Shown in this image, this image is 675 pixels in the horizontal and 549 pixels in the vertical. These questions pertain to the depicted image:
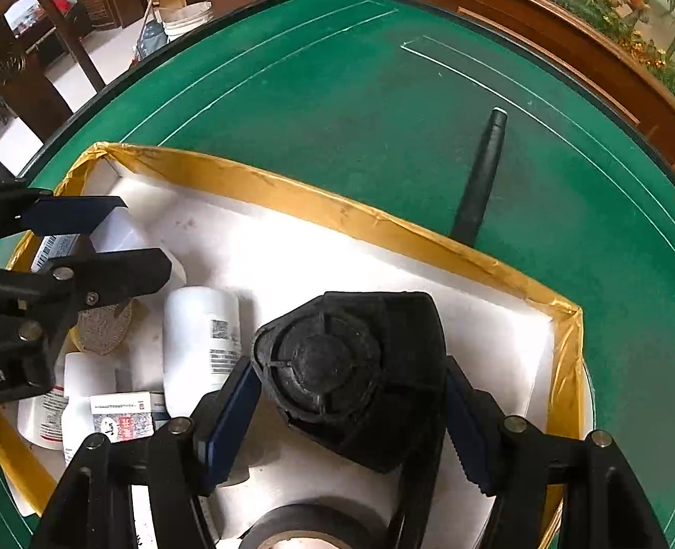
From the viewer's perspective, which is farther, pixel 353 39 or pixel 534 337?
pixel 353 39

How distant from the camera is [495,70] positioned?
238mm

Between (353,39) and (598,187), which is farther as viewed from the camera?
(353,39)

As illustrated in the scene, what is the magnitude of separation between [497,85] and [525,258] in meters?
0.18

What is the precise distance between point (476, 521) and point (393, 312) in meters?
0.11

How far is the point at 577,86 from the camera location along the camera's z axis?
0.24 meters

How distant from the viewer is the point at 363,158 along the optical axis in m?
0.18

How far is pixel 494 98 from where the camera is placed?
217mm

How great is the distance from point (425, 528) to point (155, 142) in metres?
0.28

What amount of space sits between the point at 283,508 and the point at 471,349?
0.11m

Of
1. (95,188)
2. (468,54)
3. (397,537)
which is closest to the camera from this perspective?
(397,537)

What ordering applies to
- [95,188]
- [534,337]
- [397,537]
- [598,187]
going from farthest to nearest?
[598,187] → [95,188] → [534,337] → [397,537]

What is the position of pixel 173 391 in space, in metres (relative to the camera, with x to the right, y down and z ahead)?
(-0.061, 0.043, 0.099)

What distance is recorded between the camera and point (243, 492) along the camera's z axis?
0.11 metres

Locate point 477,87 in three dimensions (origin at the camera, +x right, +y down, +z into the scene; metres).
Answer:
(0.121, -0.164, 0.221)

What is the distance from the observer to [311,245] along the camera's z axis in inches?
5.85

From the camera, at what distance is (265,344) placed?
10.4 cm

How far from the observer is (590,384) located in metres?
0.13

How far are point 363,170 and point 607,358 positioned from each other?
0.19 m

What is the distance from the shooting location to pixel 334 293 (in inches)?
4.27

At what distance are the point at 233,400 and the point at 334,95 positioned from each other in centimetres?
21.0

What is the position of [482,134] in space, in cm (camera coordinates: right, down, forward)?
(10.5, -10.2, 19.6)

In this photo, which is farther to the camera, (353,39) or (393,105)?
(353,39)
